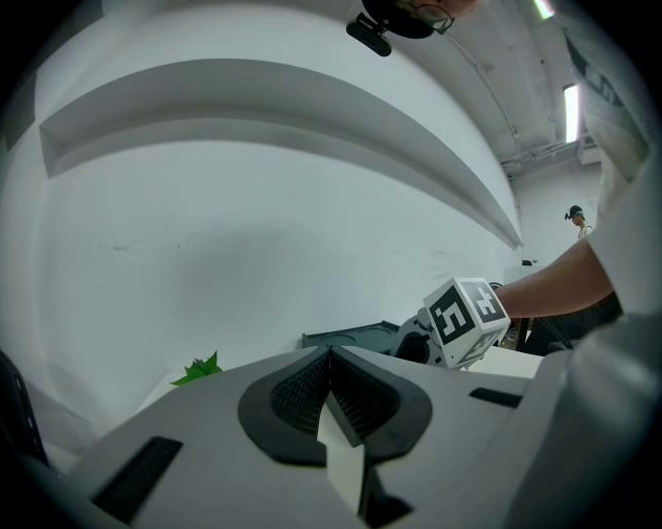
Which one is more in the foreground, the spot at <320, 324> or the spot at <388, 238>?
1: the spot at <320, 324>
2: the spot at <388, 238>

1

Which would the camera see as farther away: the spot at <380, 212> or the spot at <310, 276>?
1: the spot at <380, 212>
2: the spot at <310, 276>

1

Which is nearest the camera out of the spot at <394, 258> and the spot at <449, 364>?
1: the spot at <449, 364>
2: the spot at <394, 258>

1

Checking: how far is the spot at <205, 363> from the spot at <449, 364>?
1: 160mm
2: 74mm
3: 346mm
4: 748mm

3

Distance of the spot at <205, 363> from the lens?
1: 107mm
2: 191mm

2

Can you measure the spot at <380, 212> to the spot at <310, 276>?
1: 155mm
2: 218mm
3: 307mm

3

